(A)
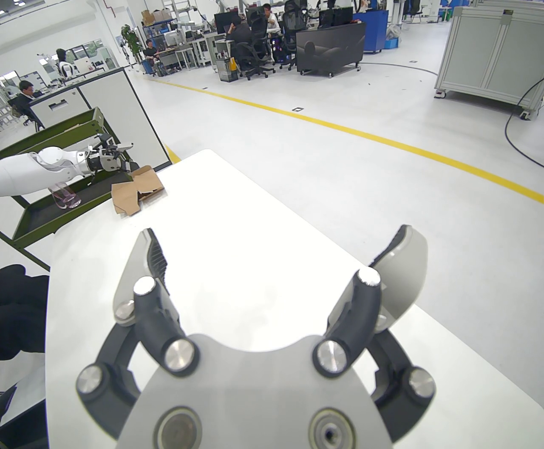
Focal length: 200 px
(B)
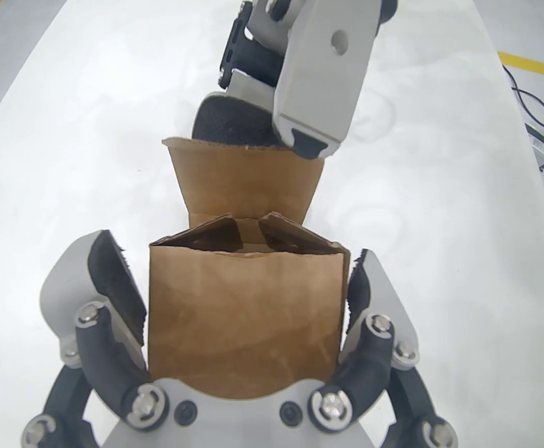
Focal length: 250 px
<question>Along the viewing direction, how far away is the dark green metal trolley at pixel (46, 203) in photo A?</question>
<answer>0.98 m</answer>
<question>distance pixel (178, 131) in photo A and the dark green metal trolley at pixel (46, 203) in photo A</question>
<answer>1.88 m</answer>
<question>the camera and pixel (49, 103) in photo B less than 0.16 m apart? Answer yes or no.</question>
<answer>no</answer>
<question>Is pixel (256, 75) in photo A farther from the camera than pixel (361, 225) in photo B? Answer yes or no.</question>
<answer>yes</answer>
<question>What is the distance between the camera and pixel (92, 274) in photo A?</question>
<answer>0.48 m</answer>
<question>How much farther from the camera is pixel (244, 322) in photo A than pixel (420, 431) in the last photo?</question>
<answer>0.29 m</answer>
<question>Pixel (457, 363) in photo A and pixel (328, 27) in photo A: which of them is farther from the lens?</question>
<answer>pixel (328, 27) in photo A</answer>
